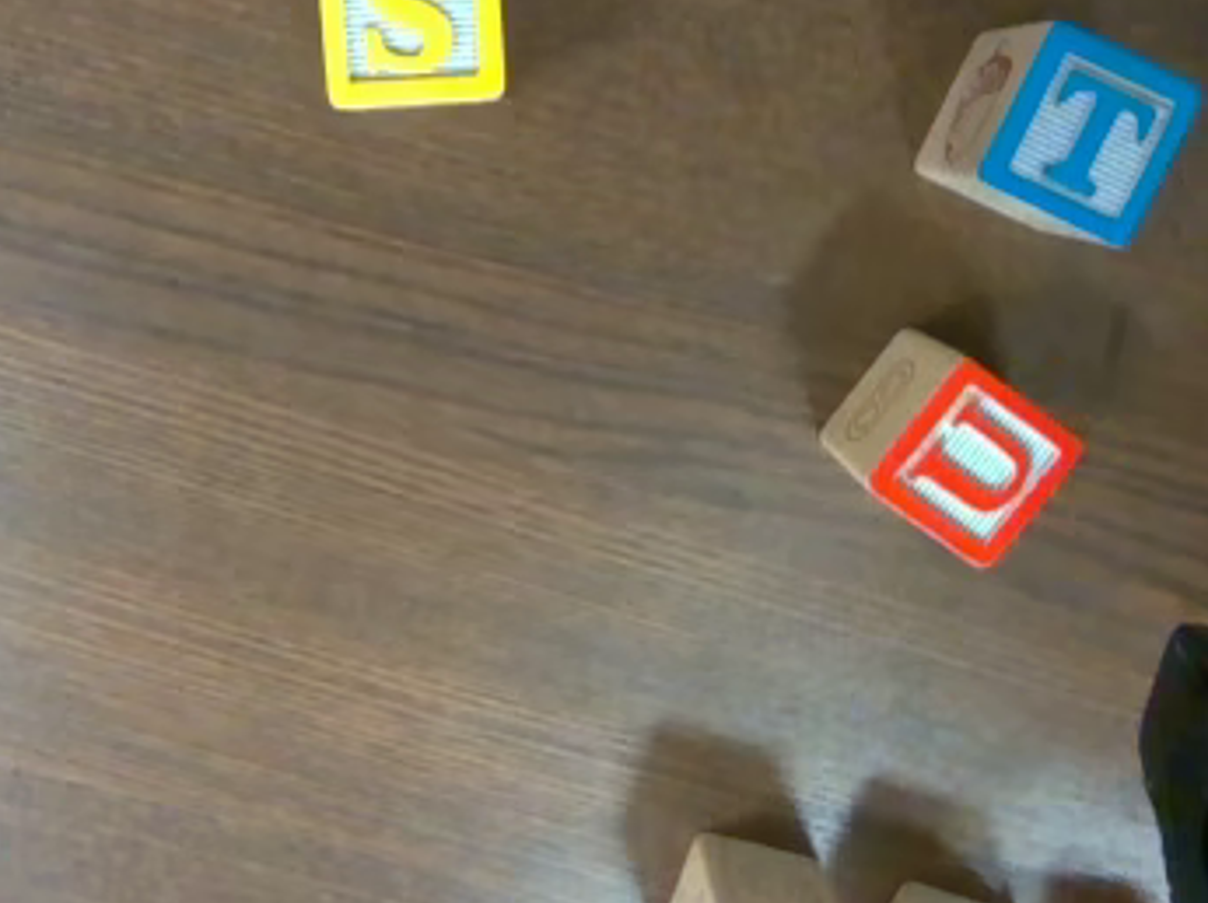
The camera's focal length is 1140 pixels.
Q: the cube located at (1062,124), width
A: Roughly 4.0 cm
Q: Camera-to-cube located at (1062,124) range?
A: Roughly 19.6 cm
